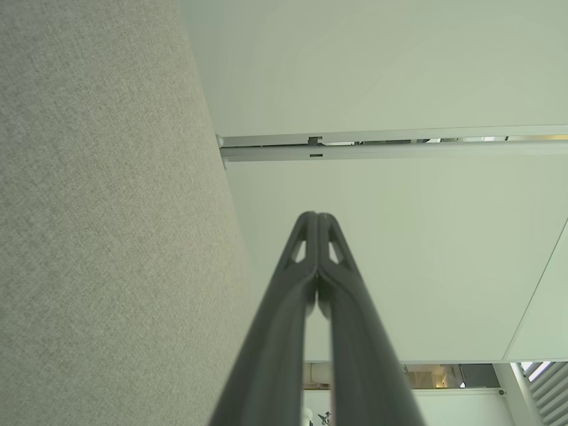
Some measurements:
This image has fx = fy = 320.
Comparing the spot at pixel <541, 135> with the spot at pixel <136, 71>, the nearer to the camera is the spot at pixel <136, 71>.
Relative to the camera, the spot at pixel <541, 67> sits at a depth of 0.645 m.
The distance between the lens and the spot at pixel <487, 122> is 0.733 m.
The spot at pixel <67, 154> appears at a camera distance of 0.183 m.
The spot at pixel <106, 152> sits 0.213 m from the camera.
